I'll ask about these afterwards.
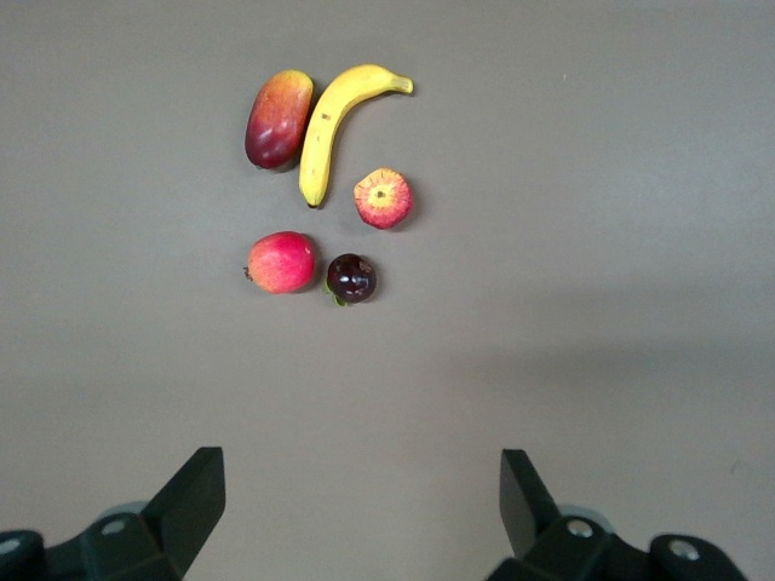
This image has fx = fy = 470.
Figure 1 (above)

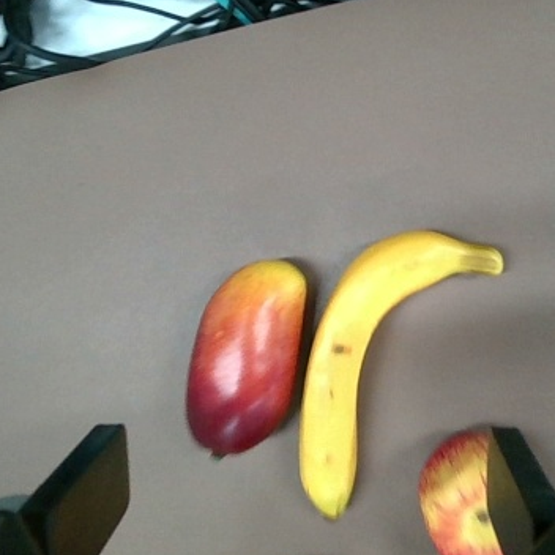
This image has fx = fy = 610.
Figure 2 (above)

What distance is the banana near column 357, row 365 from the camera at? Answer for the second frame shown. 35.9 cm.
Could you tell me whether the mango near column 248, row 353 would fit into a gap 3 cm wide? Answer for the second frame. No.
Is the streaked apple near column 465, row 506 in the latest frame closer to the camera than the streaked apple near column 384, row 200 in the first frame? Yes.
